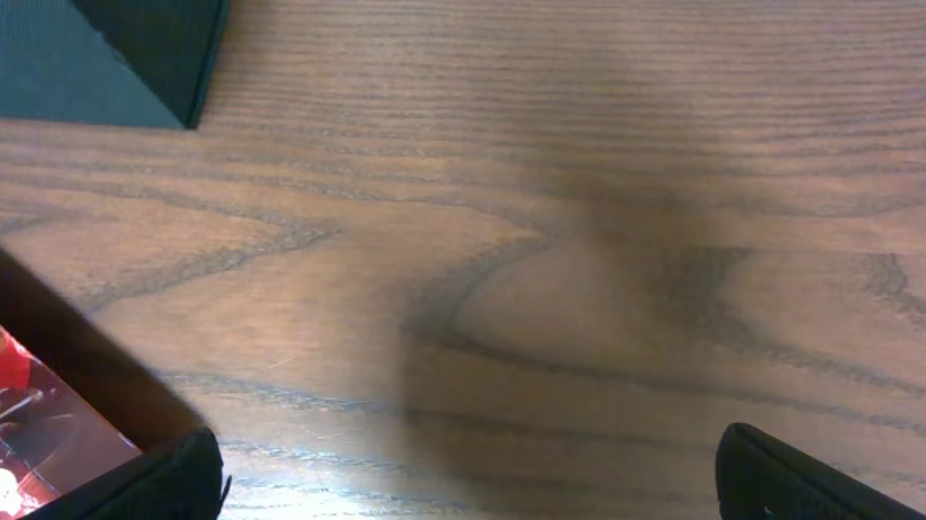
**Question:** Camera view: the red packet located at <28, 423> left or right of the gripper?
**Answer:** left

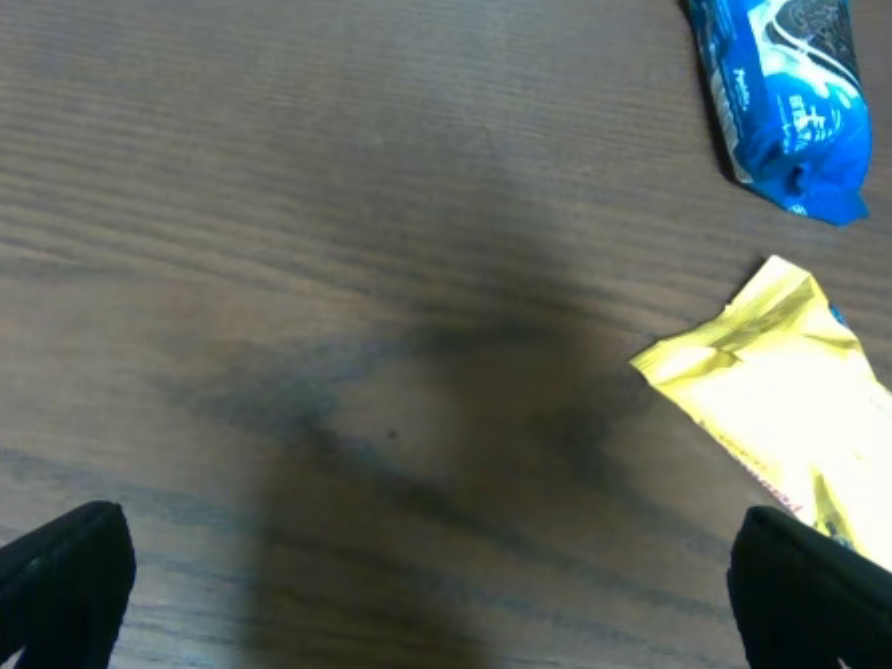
**Question:** Camera view: the yellow packet located at <866, 447> left or right of the gripper?
**Answer:** right

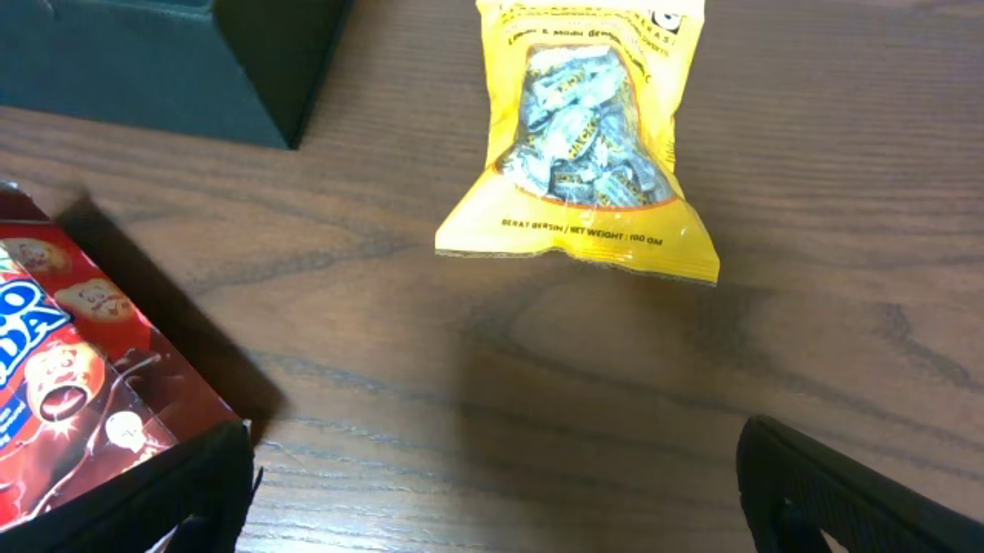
**Question:** Camera view: the yellow bag located at <586, 146> left or right of the gripper?
**Answer:** right

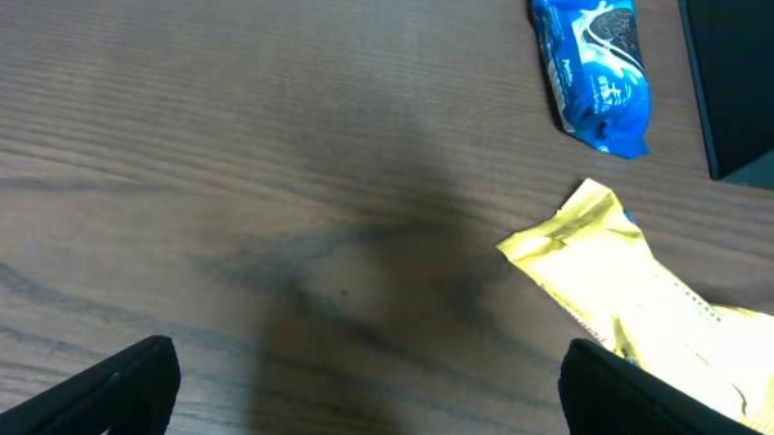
**Question:** Camera view: the blue Oreo pack located at <591, 60> left or right of the gripper?
**Answer:** right

